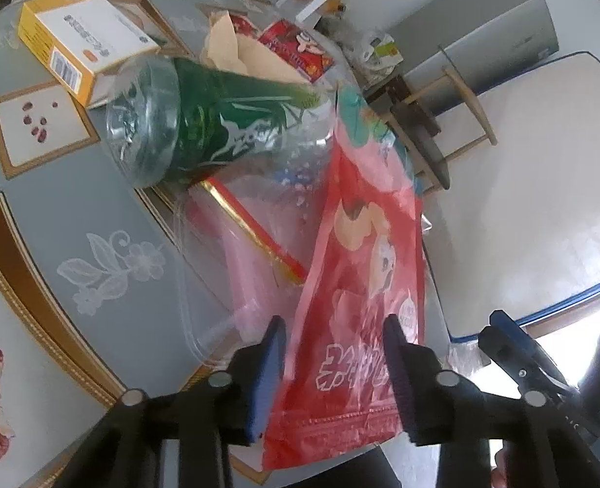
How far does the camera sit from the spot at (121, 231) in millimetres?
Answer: 139
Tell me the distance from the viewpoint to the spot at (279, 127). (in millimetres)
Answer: 177
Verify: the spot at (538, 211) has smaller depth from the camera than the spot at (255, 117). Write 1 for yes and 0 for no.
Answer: 0
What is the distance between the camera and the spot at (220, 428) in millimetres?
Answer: 63
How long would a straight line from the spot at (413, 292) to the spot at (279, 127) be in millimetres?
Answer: 138
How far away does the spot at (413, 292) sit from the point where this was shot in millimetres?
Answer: 187
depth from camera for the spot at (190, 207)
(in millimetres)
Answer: 177
